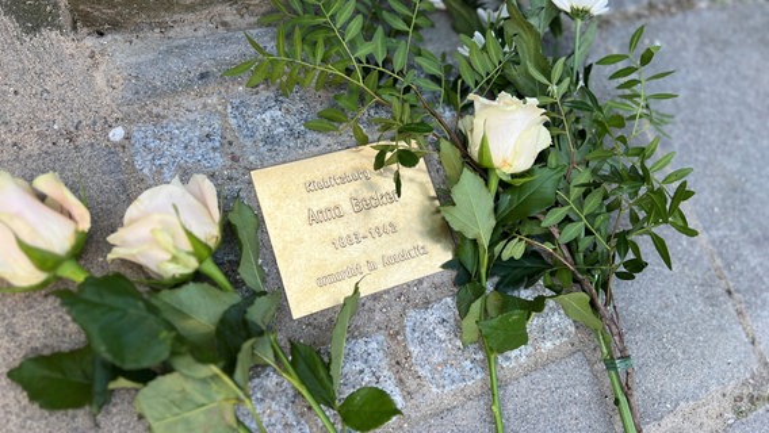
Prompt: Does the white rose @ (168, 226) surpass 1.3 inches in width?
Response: yes

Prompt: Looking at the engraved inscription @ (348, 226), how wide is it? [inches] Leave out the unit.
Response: 4.2

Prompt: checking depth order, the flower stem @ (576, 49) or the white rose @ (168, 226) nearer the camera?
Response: white rose

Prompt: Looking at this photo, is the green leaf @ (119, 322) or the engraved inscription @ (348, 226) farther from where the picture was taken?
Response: engraved inscription

